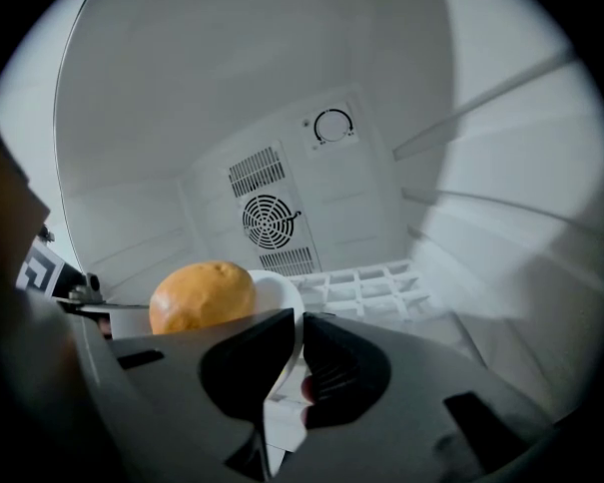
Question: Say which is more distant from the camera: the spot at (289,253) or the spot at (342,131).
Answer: spot at (289,253)

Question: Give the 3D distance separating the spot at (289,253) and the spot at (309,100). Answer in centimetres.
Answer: 21.2

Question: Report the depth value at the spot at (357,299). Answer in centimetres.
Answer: 13.6

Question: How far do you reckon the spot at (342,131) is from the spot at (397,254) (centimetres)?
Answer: 16.8

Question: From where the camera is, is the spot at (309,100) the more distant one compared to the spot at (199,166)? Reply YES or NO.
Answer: NO

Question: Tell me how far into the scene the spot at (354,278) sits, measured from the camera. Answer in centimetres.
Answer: 16.8

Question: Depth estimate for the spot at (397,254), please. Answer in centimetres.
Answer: 17.8

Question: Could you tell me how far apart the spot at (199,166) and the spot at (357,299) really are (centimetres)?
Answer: 30.3

